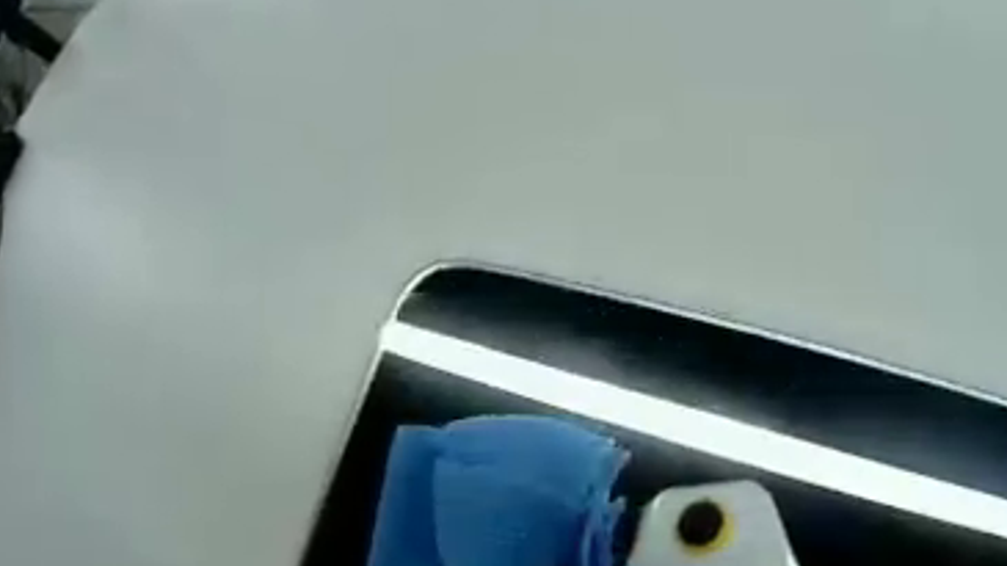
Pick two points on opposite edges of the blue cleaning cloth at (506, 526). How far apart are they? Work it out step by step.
Actual span ≈ 4.9 cm
Opposite edges: (377, 518), (611, 534)
Apparent span = √((611 − 377)² + (534 − 518)²) = 235 px
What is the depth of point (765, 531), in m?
0.111
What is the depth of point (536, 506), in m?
0.108
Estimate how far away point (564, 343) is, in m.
0.144
